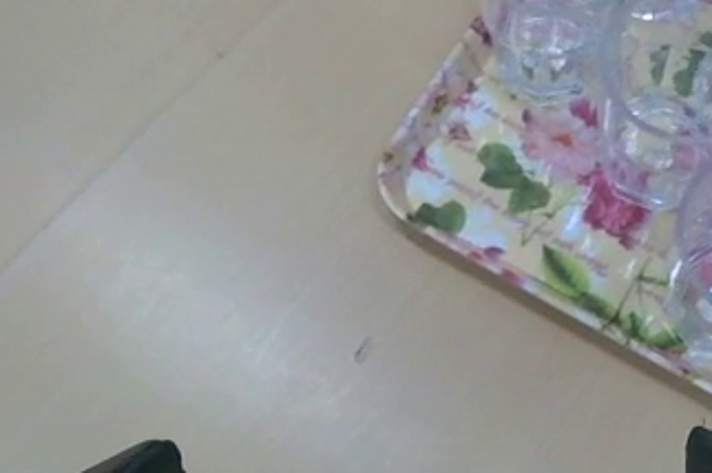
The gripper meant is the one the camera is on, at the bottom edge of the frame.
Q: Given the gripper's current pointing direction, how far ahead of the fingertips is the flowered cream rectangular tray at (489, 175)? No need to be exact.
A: Something like 20 centimeters.
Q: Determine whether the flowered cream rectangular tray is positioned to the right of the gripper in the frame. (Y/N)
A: Y
